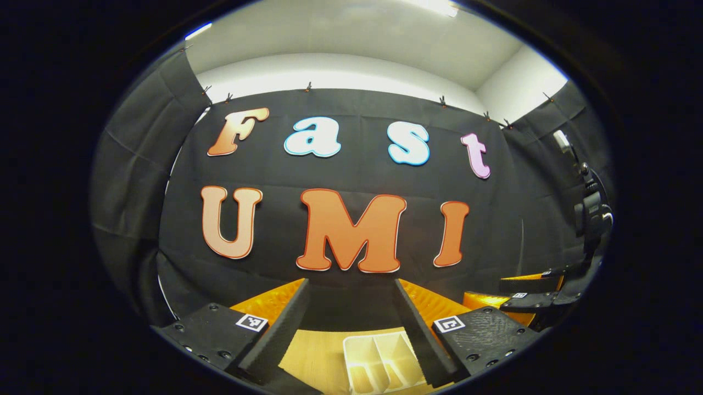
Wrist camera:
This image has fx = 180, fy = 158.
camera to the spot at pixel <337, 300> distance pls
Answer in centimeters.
56.2 centimeters
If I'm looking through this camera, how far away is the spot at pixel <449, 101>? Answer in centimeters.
105.3 centimeters
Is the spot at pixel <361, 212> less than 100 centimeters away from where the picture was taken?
Yep
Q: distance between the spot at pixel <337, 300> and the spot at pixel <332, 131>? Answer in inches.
30.4 inches
